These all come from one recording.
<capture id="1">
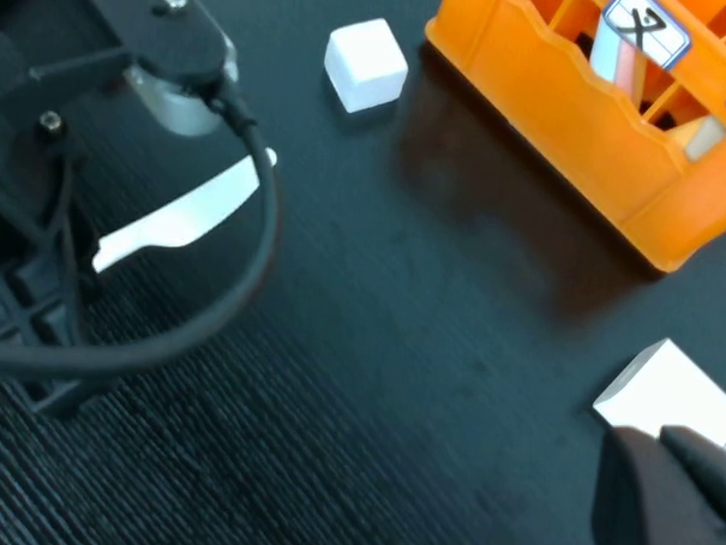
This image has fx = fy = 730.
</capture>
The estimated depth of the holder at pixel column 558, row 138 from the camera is 402 mm.
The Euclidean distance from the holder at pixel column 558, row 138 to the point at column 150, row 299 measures 232 mm.
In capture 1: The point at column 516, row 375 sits 373 mm from the camera.
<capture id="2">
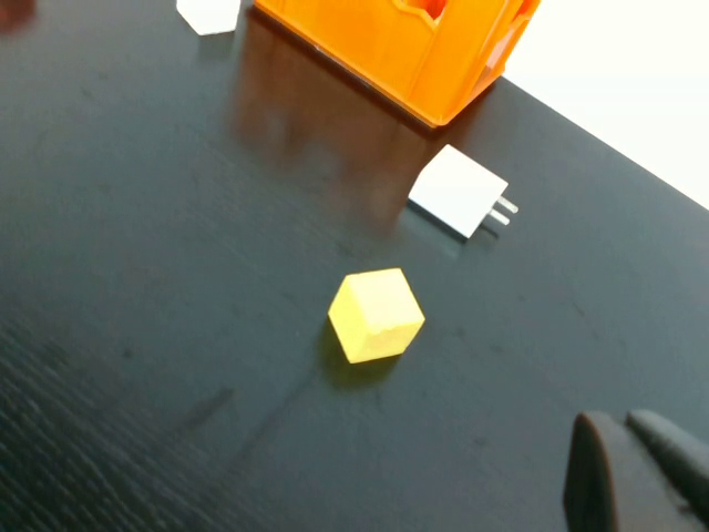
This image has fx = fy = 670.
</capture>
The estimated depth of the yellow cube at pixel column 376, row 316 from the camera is 355 mm.
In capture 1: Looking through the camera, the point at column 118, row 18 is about 193 mm away.
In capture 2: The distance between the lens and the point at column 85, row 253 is 359 mm.
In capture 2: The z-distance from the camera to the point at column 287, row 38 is 542 mm.
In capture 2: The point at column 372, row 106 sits 525 mm from the camera.
